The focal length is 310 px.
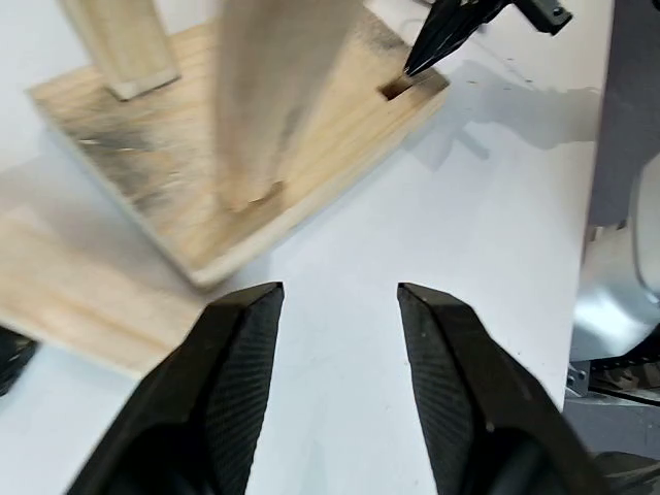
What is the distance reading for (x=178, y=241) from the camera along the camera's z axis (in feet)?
0.506

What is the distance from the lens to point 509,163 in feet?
0.943

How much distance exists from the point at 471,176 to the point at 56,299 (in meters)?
0.287

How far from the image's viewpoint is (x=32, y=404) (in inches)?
4.99

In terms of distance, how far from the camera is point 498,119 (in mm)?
307

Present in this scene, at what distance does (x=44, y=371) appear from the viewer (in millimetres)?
133

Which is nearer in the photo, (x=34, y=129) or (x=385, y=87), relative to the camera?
(x=34, y=129)

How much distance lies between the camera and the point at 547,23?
0.222m

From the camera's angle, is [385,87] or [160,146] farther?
[385,87]

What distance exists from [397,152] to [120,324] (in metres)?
0.218

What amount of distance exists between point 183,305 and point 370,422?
113mm

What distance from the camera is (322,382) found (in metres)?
0.163

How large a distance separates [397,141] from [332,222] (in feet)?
0.289

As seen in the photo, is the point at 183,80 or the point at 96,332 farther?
the point at 183,80

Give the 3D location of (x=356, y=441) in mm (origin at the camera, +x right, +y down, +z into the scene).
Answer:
(10, 87, 157)

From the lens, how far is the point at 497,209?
0.849 ft

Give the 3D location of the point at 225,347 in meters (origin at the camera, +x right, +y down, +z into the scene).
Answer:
(-0.022, 0.015, 0.062)

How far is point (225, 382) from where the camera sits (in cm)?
6.0

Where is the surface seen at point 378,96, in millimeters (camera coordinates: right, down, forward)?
(31, -125, 227)

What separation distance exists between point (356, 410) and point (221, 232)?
0.381 ft

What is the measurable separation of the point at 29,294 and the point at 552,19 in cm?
35.3
